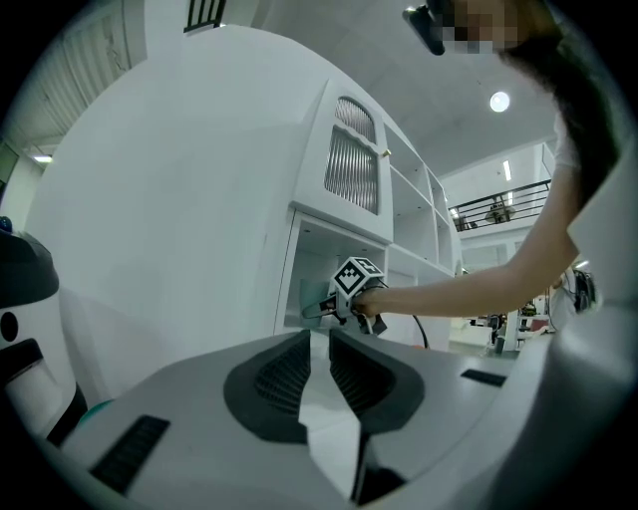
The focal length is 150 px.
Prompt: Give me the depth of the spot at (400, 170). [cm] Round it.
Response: 80 centimeters.

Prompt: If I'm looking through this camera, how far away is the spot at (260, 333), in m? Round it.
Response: 0.23 meters.

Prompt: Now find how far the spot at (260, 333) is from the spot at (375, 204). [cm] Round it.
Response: 40 centimeters.

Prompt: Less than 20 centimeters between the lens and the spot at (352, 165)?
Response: Nope.

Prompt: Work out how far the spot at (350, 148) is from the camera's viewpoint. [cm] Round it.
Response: 37 centimeters.

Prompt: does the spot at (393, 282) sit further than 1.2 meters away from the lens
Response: Nope.

